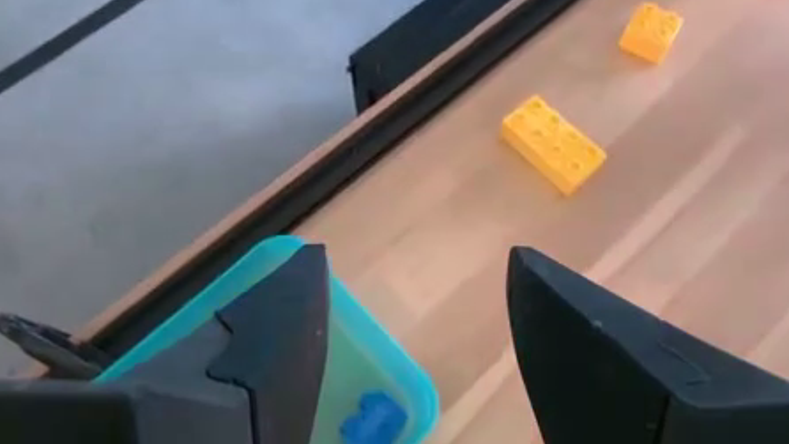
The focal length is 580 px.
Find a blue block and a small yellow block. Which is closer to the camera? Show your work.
Blue block: pixel (374, 425), depth ≈ 27.1 cm
Small yellow block: pixel (559, 151), depth ≈ 37.6 cm
Compare the depths: 27.1 < 37.6
Closer to the camera: blue block
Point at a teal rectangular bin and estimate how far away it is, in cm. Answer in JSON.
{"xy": [370, 365], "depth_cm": 32.2}
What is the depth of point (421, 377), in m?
0.274
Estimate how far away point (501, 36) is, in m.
0.436
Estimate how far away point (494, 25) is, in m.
0.435
